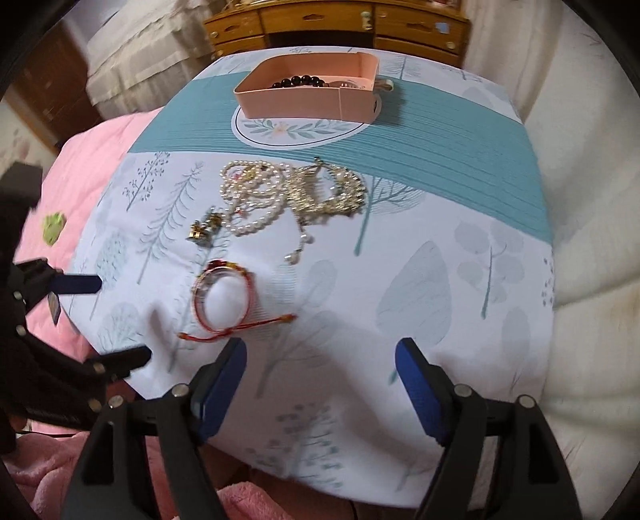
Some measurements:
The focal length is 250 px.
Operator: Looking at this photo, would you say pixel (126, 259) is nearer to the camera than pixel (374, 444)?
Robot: No.
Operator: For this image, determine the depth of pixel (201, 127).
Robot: Around 28.2 cm.
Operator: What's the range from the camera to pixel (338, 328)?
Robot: Around 18.0 cm.
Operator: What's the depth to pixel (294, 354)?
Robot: Around 17.8 cm.
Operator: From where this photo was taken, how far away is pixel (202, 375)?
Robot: Around 8.4 cm.
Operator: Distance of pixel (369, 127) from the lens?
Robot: Around 24.1 cm.
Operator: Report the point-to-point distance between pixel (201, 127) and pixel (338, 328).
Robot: Around 33.8 cm.
